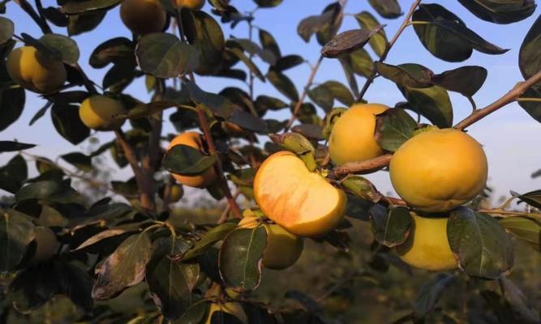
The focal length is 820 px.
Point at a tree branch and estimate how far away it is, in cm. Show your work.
Pixel: (361, 166)
Edges: (329, 175), (390, 159)
Size in pixels = sqrt((390 - 329)^2 + (175 - 159)^2) = 63 px
True size ≈ 5.0 cm
Distance from the camera = focal length * true size / size in pixels = 820 * 5.0 / 63 = 65.1 cm
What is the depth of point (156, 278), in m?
0.659
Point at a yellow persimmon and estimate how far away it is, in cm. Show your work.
Pixel: (439, 170)
Edges: (391, 179), (486, 160)
Size in pixels = sqrt((486 - 391)^2 + (179 - 160)^2) = 97 px
True size ≈ 7.1 cm
Distance from the camera = focal length * true size / size in pixels = 820 * 7.1 / 97 = 60.0 cm
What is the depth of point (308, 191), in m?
0.634
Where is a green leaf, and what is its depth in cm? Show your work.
Pixel: (448, 35)
Edges: (413, 15), (501, 53)
Size in pixels = sqrt((501 - 413)^2 + (53 - 15)^2) = 96 px
True size ≈ 8.5 cm
Distance from the camera = focal length * true size / size in pixels = 820 * 8.5 / 96 = 72.6 cm
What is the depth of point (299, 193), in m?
0.635
